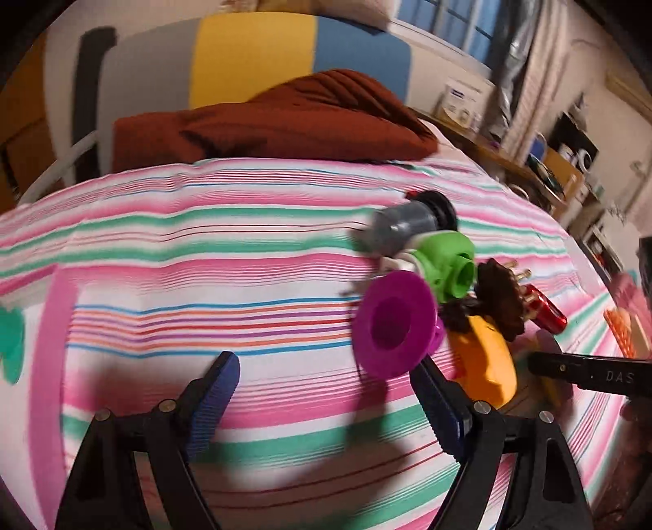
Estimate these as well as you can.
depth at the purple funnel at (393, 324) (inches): 5
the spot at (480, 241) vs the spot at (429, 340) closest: spot at (429, 340)
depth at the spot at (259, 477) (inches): 3
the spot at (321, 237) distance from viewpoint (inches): 8
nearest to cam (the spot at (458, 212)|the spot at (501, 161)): spot at (458, 212)
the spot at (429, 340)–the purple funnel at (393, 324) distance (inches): 1
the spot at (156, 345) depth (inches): 5
